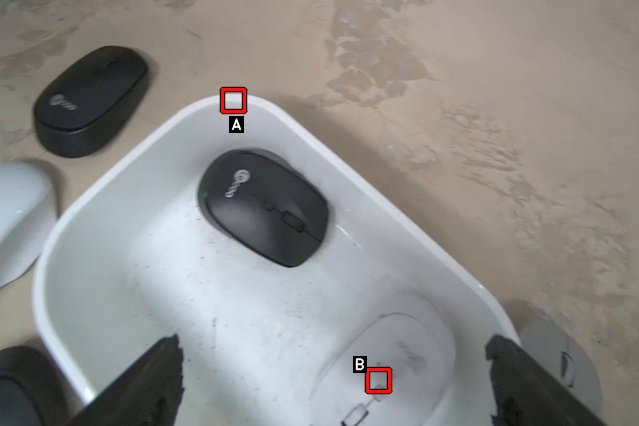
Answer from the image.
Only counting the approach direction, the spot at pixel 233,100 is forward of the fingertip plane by 157mm.
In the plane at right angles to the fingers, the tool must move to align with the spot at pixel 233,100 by 68mm to the left and 23mm up.
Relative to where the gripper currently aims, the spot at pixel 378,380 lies 25mm to the right and 107mm down.
